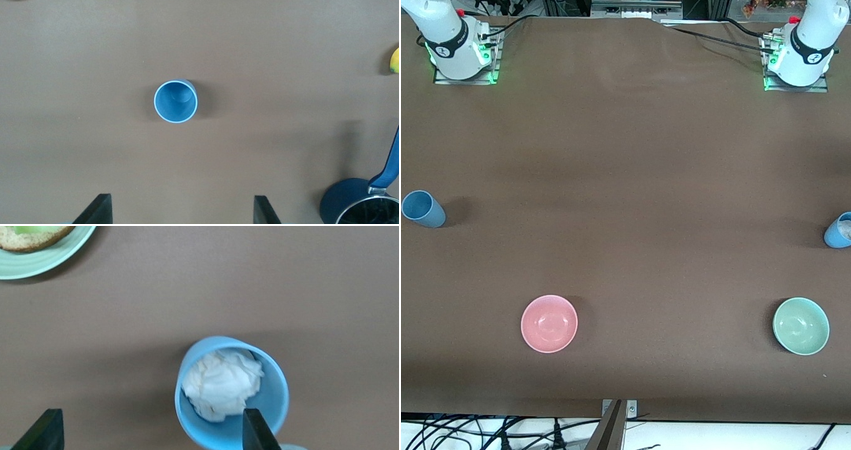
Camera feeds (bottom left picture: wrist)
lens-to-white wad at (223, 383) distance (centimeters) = 25.5
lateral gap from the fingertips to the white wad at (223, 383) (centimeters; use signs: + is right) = 5.2
